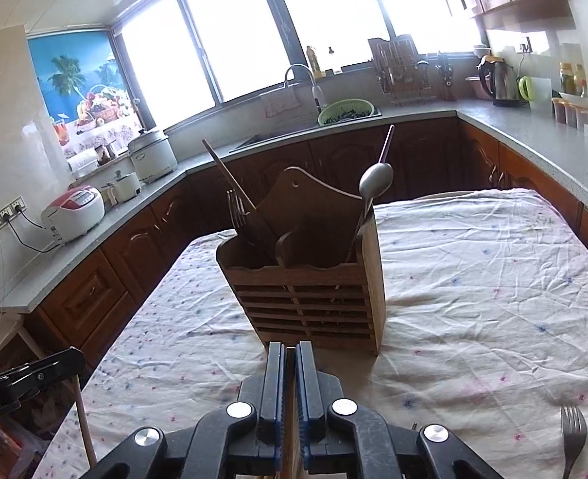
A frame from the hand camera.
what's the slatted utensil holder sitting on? it's sitting on a table covered with a white patterned cloth.
How far is the surface at column 101, row 111 from me, looking through this camera in feet? Use a full sentence. In camera coordinates, the surface at column 101, row 111 has a depth of 5.3 feet.
Check whether the distance from the camera to the desk seen at column 498, row 289 is below 1.4 feet. (yes/no) Yes.
What distance is the surface at column 490, row 196 from the camera at in feet? Use a full sentence. The range from the camera to the surface at column 490, row 196 is 1.4 feet.
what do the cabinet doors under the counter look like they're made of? they look like they're made of dark brown wood.
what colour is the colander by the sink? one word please green
